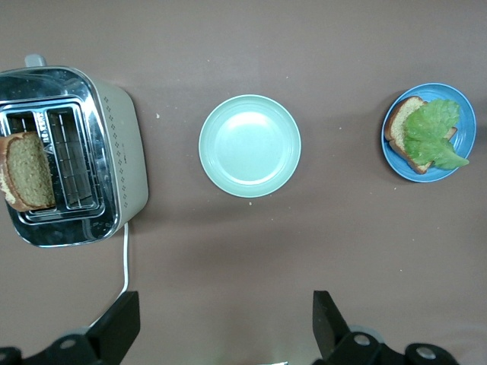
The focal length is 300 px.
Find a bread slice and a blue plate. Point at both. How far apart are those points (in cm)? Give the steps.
Bread slice: pixel (26, 182), depth ≈ 38.3 cm
Blue plate: pixel (428, 91), depth ≈ 59.0 cm
Difference in the image plane ≈ 68.3 cm
Depth difference = 59.0 − 38.3 = 20.7 cm
Distance = √(difference in the image plane² + depth difference²) = √(68.3² + 20.7²) = 71.4 cm
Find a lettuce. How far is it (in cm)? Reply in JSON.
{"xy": [427, 127], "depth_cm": 55.7}
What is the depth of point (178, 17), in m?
0.546
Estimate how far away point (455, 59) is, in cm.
59.1
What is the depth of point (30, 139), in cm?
39.6
